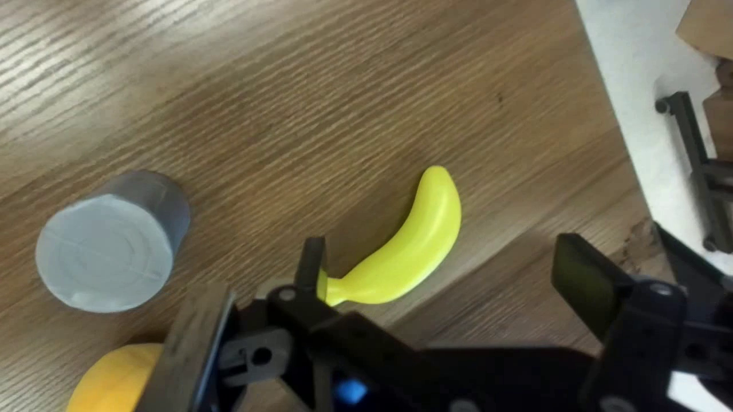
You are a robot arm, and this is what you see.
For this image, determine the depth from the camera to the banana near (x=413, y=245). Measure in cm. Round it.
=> ~23 centimetres
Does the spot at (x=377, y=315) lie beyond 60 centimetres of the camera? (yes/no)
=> No
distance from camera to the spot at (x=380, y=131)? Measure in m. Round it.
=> ~0.24 metres
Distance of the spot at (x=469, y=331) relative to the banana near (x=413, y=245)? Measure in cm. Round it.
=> ~9 centimetres
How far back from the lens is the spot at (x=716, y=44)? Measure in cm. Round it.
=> ~104 centimetres
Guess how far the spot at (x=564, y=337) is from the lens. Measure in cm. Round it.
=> ~31 centimetres
